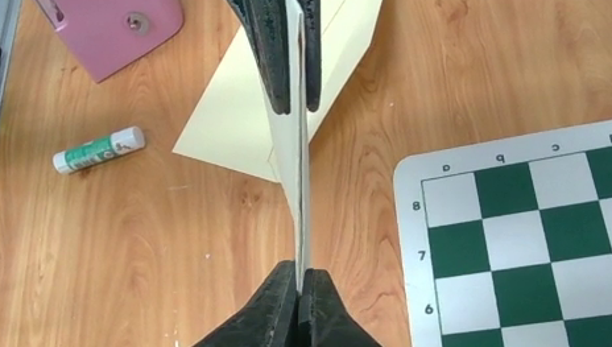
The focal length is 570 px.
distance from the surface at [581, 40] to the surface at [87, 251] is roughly seventeen inches
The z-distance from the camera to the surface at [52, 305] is eighteen inches.
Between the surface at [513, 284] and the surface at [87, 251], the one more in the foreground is the surface at [513, 284].
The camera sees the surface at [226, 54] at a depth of twenty-one inches.
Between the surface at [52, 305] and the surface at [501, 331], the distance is fourteen inches.
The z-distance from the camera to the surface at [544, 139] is fifteen inches.
